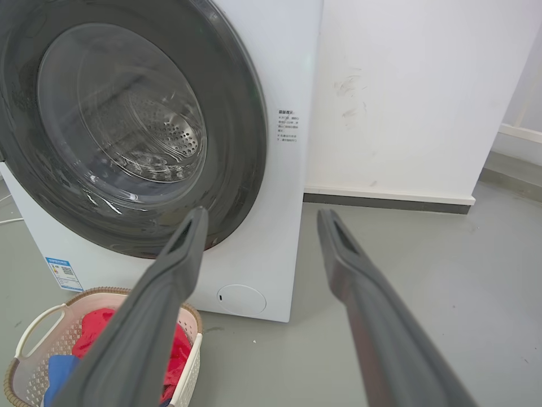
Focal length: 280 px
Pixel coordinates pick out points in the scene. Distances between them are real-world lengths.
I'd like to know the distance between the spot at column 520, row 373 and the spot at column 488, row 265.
About 356 mm

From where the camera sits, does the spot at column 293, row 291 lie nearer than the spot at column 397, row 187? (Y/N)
Y

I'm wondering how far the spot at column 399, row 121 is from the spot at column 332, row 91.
About 249 mm

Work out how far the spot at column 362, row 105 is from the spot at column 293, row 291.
About 643 mm

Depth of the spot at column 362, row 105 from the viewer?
About 943 mm

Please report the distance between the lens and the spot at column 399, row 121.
About 956 mm

